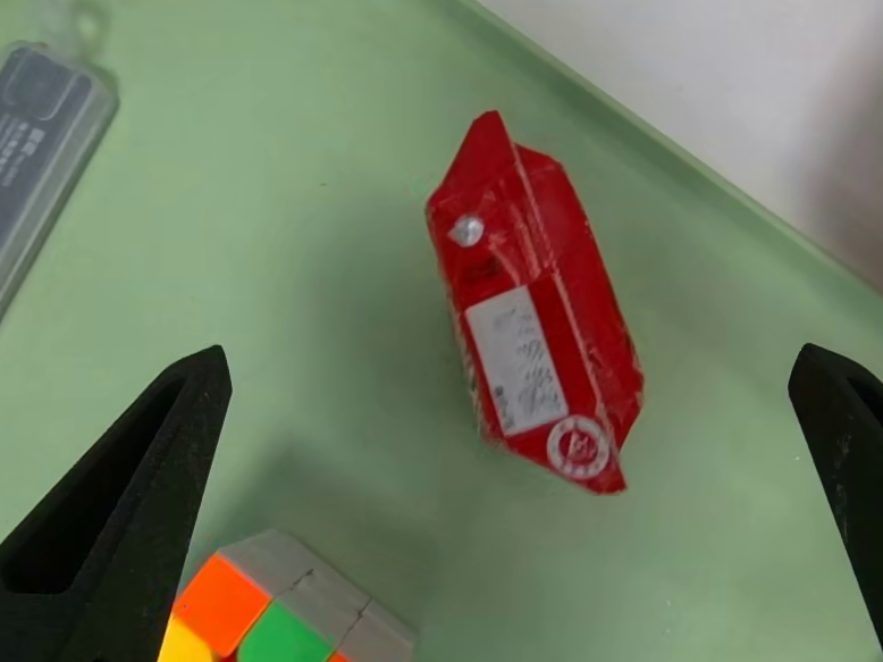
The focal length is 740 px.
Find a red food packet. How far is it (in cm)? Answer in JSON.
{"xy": [552, 360], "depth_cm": 13.7}
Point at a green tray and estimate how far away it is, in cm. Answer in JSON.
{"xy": [647, 659], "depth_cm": 21.8}
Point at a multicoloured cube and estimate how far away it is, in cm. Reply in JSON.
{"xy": [284, 650], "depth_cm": 16.9}
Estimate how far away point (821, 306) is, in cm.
22.2
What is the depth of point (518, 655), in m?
0.220
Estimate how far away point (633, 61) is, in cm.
23.7
